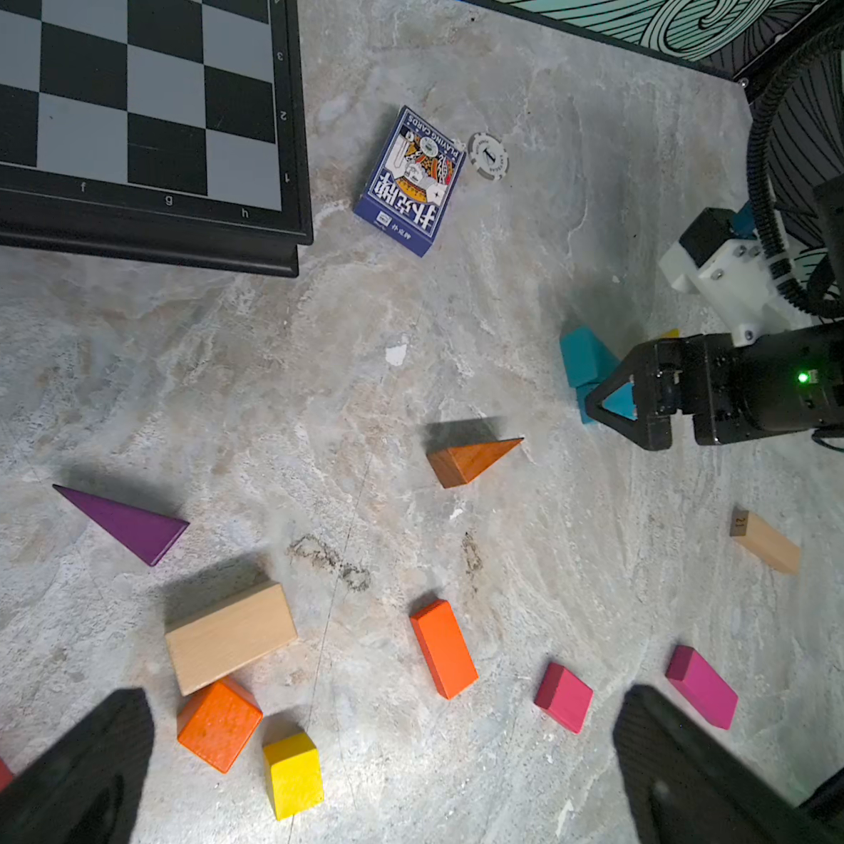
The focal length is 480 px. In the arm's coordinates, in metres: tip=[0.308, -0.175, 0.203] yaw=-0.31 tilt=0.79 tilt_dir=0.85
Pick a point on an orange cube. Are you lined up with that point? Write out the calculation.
Orange cube: pixel (219, 717)
Going straight down, the gripper lands at: (257, 618)
Gap right in the image ≈ -0.015 m
Gap up in the image ≈ -0.042 m
Image right, in the arm's axes = (cos(yaw), sin(yaw)) = (cos(-0.31), sin(-0.31)) = (0.952, -0.305)
Image up, in the arm's axes = (-sin(yaw), cos(yaw)) = (0.305, 0.952)
Move = gap right × image right + gap up × image up = -0.015 × (0.952, -0.305) + (-0.042) × (0.305, 0.952) = (-0.027, -0.035) m
New position = tip + move = (0.308, -0.175) + (-0.027, -0.035) = (0.281, -0.210) m
Length of the move = √((-0.027)² + (-0.035)²) = 0.044 m
Lined up (within 0.02 m)? 0.044 ≥ 0.02, so no
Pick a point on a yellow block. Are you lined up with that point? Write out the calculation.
Yellow block: pixel (291, 755)
Going straight down, the gripper lands at: (257, 618)
Gap right in the image ≈ 0.021 m
Gap up in the image ≈ -0.064 m
Image right, in the arm's axes = (cos(yaw), sin(yaw)) = (cos(-0.31), sin(-0.31)) = (0.952, -0.305)
Image up, in the arm's axes = (-sin(yaw), cos(yaw)) = (0.305, 0.952)
Move = gap right × image right + gap up × image up = 0.021 × (0.952, -0.305) + (-0.064) × (0.305, 0.952) = (0.000, -0.067) m
New position = tip + move = (0.308, -0.175) + (0.000, -0.067) = (0.308, -0.242) m
Length of the move = √(0.000² + (-0.067)²) = 0.067 m
Lined up (within 0.02 m)? 0.067 ≥ 0.02, so no
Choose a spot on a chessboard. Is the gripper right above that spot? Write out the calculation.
Chessboard: pixel (100, 126)
Going straight down, the gripper lands at: (257, 618)
Gap right in the image ≈ -0.096 m
Gap up in the image ≈ 0.230 m
Image right, in the arm's axes = (cos(yaw), sin(yaw)) = (cos(-0.31), sin(-0.31)) = (0.952, -0.305)
Image up, in the arm's axes = (-sin(yaw), cos(yaw)) = (0.305, 0.952)
Move = gap right × image right + gap up × image up = -0.096 × (0.952, -0.305) + 0.230 × (0.305, 0.952) = (-0.021, 0.248) m
New position = tip + move = (0.308, -0.175) + (-0.021, 0.248) = (0.287, 0.073) m
Length of the move = √((-0.021)² + 0.248²) = 0.249 m
Lined up (within 0.02 m)? 0.249 ≥ 0.02, so no
